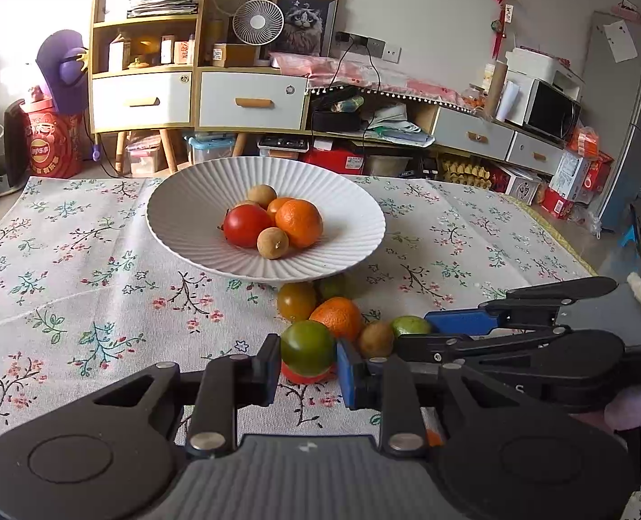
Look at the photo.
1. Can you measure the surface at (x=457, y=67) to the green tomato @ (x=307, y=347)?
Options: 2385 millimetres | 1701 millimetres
1701 millimetres
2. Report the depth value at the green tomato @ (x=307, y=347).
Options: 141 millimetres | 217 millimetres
141 millimetres
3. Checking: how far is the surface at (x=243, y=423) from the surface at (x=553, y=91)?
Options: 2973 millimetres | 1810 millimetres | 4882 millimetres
1810 millimetres
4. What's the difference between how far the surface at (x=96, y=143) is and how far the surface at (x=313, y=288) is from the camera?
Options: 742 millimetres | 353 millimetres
742 millimetres
